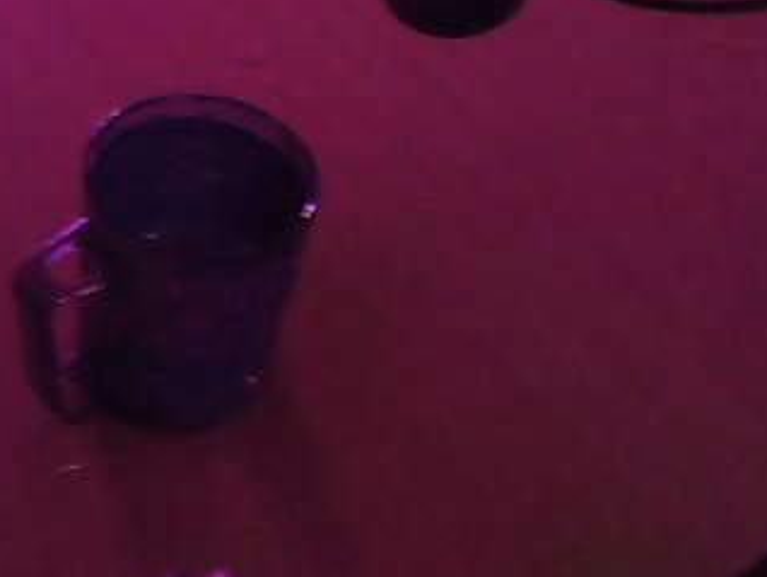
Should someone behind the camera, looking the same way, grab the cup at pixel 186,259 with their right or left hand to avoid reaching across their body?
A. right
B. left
B.

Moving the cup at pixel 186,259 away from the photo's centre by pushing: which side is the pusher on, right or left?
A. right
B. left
A.

